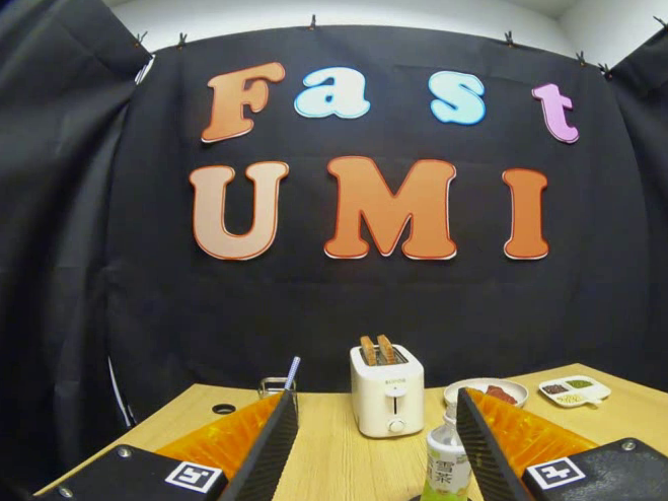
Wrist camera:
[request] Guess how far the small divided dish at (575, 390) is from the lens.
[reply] Roughly 530 millimetres.
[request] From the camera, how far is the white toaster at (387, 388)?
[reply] 496 millimetres from the camera.
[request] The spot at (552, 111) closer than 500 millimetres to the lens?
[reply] No
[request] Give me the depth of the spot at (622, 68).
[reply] Maybe 825 millimetres.
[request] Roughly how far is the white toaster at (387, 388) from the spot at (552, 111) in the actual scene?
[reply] Estimated: 1154 millimetres.
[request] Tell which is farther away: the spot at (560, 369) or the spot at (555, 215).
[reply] The spot at (555, 215) is deeper.
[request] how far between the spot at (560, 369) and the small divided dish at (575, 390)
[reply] Best guess: 226 millimetres.
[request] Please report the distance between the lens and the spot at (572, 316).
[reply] It's about 800 millimetres away.
